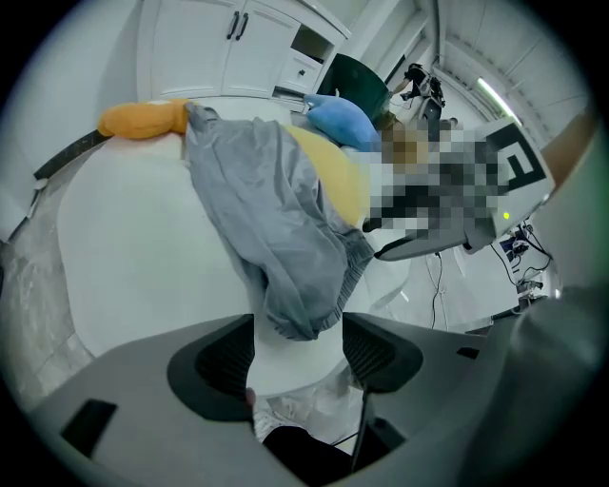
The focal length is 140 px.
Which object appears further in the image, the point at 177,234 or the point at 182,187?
the point at 182,187

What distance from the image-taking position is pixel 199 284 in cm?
11.3

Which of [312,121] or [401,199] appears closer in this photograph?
[401,199]

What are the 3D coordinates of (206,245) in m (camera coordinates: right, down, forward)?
(-0.096, 0.002, 0.128)

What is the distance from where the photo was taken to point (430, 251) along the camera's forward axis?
0.117 metres

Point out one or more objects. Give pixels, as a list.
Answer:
- shorts [275, 208]
- orange cloth [144, 119]

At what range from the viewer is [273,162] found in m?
0.197

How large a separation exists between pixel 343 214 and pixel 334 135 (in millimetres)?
388

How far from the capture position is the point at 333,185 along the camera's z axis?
0.865ft

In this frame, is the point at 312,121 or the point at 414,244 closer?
the point at 414,244

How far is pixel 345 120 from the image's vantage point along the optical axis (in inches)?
15.30

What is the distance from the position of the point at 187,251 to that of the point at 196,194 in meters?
0.075

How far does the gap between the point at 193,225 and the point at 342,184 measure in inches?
10.64

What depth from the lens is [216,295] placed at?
117 mm

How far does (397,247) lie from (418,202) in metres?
0.066

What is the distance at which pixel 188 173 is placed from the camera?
6.11 inches

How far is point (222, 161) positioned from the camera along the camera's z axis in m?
0.175

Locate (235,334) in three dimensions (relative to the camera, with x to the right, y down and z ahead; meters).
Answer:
(-0.035, 0.047, 0.064)
